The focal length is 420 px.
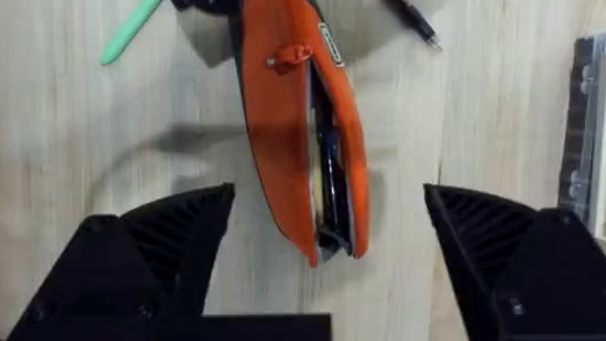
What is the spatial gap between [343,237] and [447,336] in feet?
0.626

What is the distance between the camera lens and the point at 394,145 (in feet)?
1.314

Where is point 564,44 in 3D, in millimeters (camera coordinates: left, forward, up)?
(-264, 411, 127)

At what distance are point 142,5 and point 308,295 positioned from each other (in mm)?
295

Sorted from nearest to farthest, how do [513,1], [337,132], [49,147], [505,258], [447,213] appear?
1. [505,258]
2. [447,213]
3. [337,132]
4. [49,147]
5. [513,1]

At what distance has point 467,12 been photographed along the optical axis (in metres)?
0.391

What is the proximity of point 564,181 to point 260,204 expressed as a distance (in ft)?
1.027

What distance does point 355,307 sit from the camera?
0.420 metres

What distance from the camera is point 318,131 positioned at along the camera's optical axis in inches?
13.45

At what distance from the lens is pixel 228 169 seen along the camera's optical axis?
0.381 meters

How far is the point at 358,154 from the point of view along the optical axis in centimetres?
30.1

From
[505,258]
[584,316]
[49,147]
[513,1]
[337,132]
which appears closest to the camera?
[584,316]

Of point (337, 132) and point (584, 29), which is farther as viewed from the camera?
point (584, 29)

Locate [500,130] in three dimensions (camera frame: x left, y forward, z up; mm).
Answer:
(-198, 415, 40)

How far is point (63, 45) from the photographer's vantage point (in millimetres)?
348

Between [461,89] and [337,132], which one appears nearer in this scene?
[337,132]

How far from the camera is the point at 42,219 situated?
36.6cm

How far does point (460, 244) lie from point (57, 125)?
0.339 meters

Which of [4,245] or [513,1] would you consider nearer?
[4,245]

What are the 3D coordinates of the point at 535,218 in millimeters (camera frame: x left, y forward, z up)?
(-76, 136, -16)

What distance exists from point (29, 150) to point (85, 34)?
0.344 ft

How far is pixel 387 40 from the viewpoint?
0.384 meters

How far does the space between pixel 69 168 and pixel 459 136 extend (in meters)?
0.351
